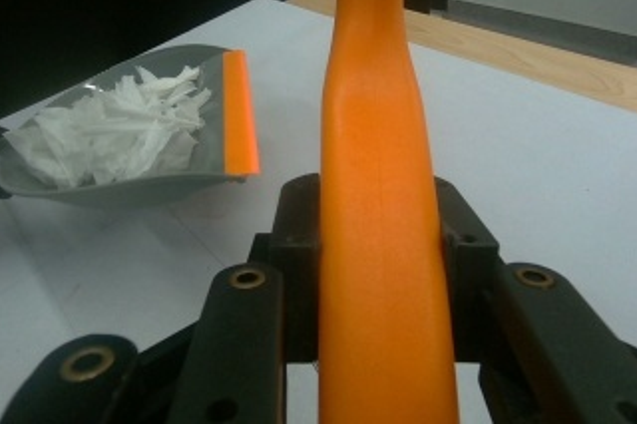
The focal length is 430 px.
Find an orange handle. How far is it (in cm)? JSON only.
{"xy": [387, 337], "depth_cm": 7.1}
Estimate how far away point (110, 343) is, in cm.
6.0
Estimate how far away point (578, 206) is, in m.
0.277
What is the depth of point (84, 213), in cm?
33.6
